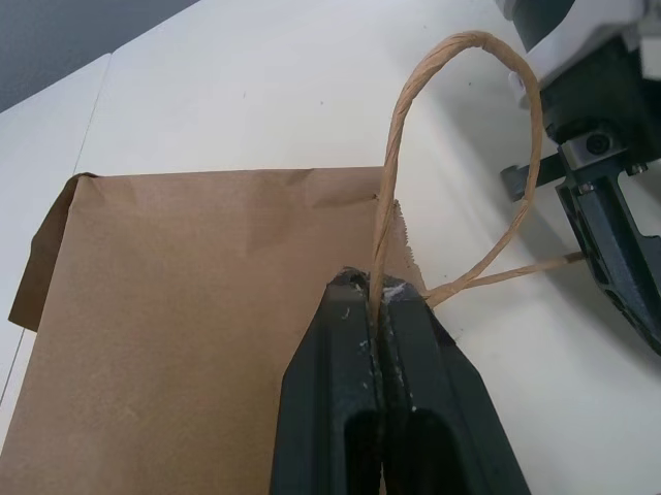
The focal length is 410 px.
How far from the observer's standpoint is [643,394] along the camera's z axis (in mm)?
139

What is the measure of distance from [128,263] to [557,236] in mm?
168

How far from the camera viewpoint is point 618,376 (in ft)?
0.47

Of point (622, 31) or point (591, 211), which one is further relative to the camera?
point (591, 211)

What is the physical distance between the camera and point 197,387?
10.6 centimetres

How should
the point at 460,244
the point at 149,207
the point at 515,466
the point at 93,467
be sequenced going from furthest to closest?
1. the point at 460,244
2. the point at 149,207
3. the point at 93,467
4. the point at 515,466

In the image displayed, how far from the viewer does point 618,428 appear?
0.451 ft

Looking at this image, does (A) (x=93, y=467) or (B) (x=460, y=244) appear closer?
(A) (x=93, y=467)

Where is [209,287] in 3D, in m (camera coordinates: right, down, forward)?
(-0.036, 0.011, 0.119)

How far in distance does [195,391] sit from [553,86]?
140mm

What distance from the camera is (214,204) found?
0.13m

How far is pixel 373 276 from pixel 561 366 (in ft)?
0.36

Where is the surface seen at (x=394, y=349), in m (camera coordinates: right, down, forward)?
(0.010, 0.016, 0.066)

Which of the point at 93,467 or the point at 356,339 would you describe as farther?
the point at 93,467

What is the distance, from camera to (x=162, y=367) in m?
0.11

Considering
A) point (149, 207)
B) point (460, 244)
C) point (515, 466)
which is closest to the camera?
point (515, 466)

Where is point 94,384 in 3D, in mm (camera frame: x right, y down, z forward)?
(-62, 35, 105)

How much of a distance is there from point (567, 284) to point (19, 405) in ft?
0.62

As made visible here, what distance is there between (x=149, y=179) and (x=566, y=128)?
0.14 meters

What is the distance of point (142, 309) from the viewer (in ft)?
0.38

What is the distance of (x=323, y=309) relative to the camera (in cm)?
7.5

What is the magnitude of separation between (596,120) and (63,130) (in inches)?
20.35

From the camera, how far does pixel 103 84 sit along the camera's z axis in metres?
0.47
